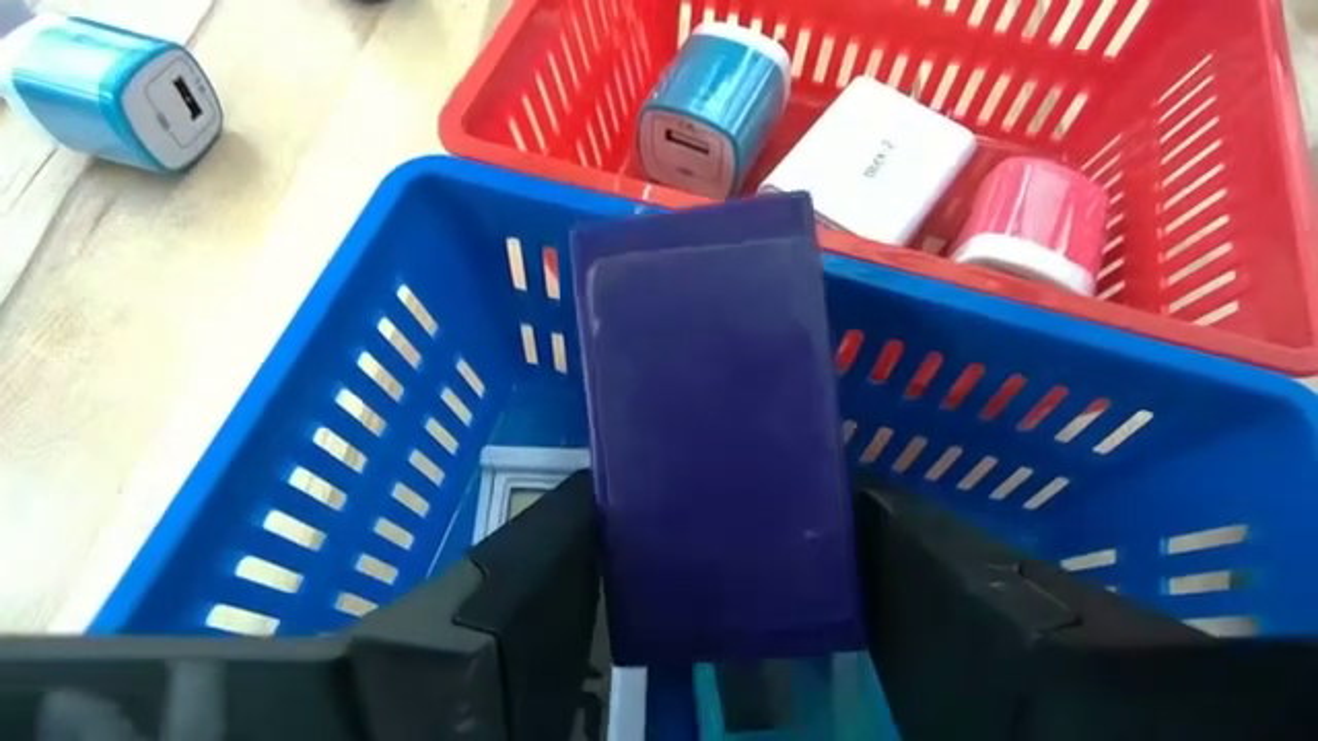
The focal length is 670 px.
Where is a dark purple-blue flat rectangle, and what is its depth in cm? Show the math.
Position in the image: (717, 392)
Edges: (687, 208), (743, 660)
Size in pixels = sqrt((743 - 687)^2 + (660 - 208)^2) = 455 px
True size ≈ 6.1 cm
Depth = focal length * true size / size in pixels = 670 * 6.1 / 455 = 9.0 cm
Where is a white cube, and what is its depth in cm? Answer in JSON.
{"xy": [886, 167], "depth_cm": 15.6}
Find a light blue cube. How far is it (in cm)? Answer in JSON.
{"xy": [124, 93], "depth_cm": 16.1}
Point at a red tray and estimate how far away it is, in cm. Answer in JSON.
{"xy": [1154, 186], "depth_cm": 15.1}
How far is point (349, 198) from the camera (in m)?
0.18
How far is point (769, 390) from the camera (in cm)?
8.8
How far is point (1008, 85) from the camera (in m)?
0.18
